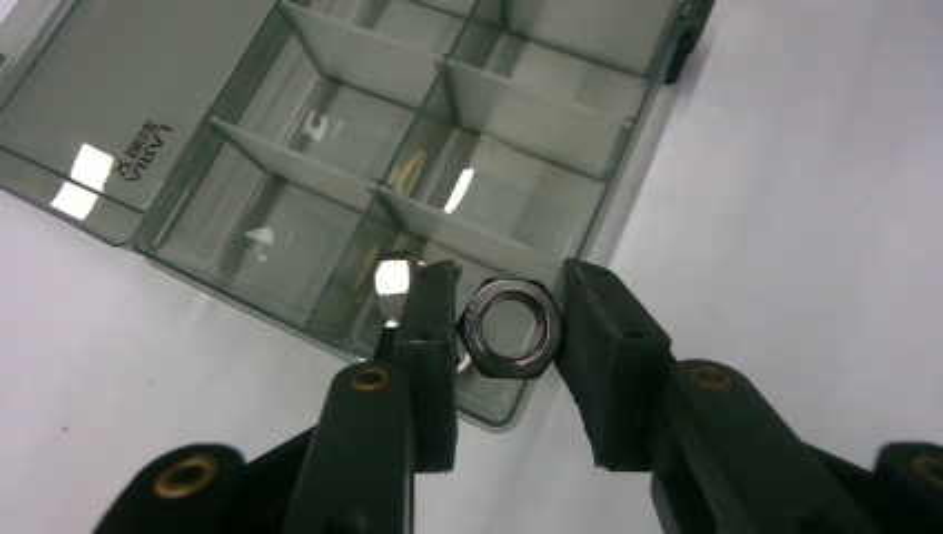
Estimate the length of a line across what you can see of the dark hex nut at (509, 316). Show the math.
Physical span ≈ 1.8 cm
Endpoints: (509, 279), (509, 377)
Span in the image = 377 - 279 = 98 px
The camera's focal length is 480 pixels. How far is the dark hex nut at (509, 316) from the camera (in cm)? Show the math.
Depth = focal length · physical span / span in the image = 480 · 1.8 / 98 = 8.8 cm
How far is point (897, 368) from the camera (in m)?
0.163
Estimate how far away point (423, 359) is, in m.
0.072
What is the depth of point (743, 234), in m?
0.177
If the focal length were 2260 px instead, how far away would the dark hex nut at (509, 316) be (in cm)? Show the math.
Depth = focal length · physical span / span in the image = 2260 · 1.8 / 98 = 41.5 cm
